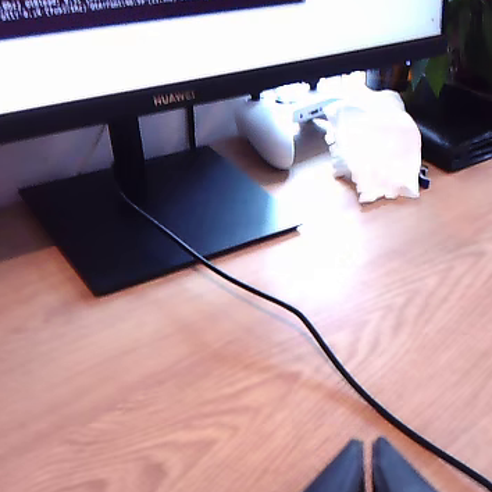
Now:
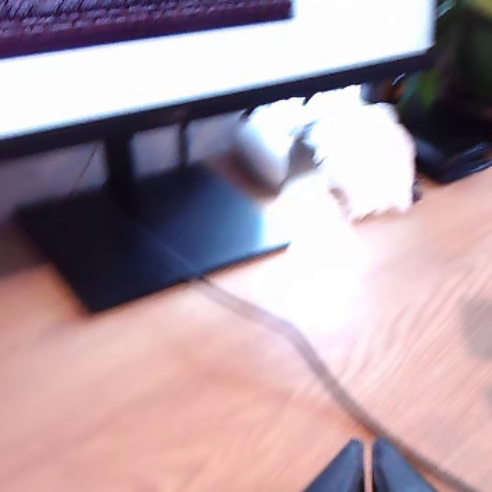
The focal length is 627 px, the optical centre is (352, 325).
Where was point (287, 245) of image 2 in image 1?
[295, 229]
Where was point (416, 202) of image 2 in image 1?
[424, 189]
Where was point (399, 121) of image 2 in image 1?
[405, 109]
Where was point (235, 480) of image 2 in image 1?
[242, 461]
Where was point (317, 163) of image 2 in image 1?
[329, 145]
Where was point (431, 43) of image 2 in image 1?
[439, 31]
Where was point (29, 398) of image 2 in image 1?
[36, 377]
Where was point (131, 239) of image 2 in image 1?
[137, 222]
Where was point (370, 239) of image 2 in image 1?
[378, 225]
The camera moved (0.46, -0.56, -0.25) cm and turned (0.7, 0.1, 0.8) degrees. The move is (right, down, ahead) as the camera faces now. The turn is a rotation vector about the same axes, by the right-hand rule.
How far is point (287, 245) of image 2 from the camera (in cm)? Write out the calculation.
In image 1: (295, 229)
Lens distortion: small
Without the rotation = (295, 229) rotated by (-0.7, -0.1, -0.8) degrees = (293, 238)
Shift in y = 238 - 245 = -7 px, too small to triangulate
Estimated depth ~ 54.6 cm
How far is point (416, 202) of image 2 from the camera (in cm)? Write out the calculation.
In image 1: (424, 189)
Lens distortion: small
Without the rotation = (424, 189) rotated by (-0.7, -0.1, -0.8) degrees = (421, 196)
Shift in y = 196 - 202 = -6 px, too small to triangulate
Estimated depth ~ 62.7 cm
